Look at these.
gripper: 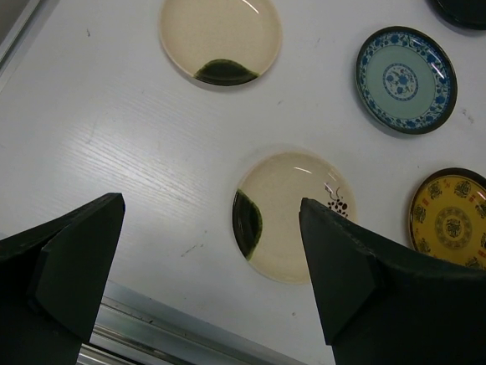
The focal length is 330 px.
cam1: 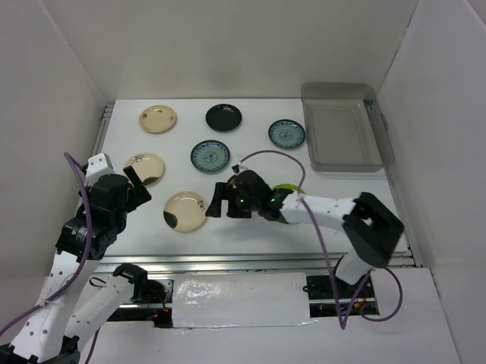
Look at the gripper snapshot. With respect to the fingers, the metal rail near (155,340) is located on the left.
